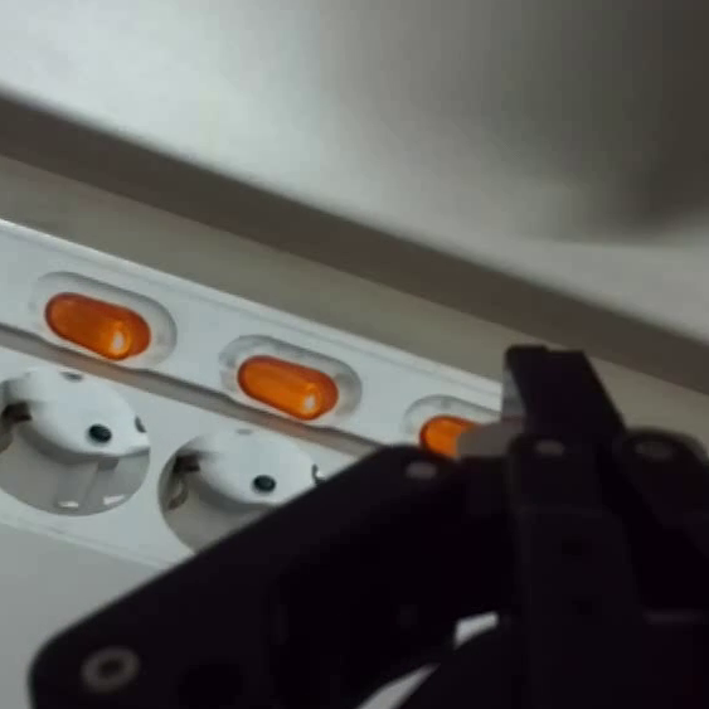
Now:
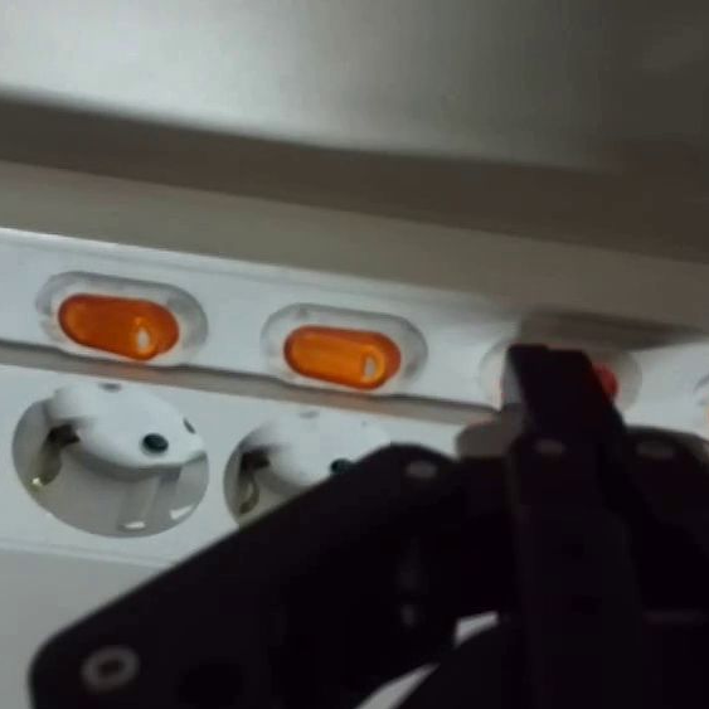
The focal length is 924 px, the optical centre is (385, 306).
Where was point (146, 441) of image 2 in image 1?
[255, 479]
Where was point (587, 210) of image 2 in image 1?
[663, 349]
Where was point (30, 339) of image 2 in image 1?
[203, 383]
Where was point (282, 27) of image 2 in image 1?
[459, 159]
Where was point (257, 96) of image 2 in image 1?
[421, 208]
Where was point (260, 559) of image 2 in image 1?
on the gripper
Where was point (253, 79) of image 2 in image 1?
[422, 195]
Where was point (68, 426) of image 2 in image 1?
[193, 456]
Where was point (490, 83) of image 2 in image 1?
[613, 235]
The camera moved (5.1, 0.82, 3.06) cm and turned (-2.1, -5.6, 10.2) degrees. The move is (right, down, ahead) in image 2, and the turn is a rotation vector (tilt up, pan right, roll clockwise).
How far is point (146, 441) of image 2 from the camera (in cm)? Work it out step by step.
In image 1: (255, 479)
Lens distortion: small
Corrected for the turn = (255, 479) rotated by (2.1, 5.6, -10.2) degrees = (375, 455)
Disparity in x = 375 - 146 = 229 px
Pixels from centre = 375 - 385 = -10 px
Depth = (focal length × move right - pixels from centre × move ahead) / disparity = (924 × 5.1 - (-10) × 3.06) / 229 = (4712.4 - (-30.6)) / 229 = 4743 / 229 = 20.7 cm
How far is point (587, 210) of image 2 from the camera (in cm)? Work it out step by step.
In image 1: (663, 349)
Lens distortion: small
Corrected for the turn = (663, 349) rotated by (2.1, 5.6, -10.2) degrees = (765, 256)
Disparity in x = 765 - 587 = 178 px
Pixels from centre = 765 - 385 = 380 px
Depth = (focal length × move right - pixels from centre × move ahead) / disparity = (924 × 5.1 - 380 × 3.06) / 178 = (4712.4 - 1162.8) / 178 = 3549.6 / 178 = 19.9 cm
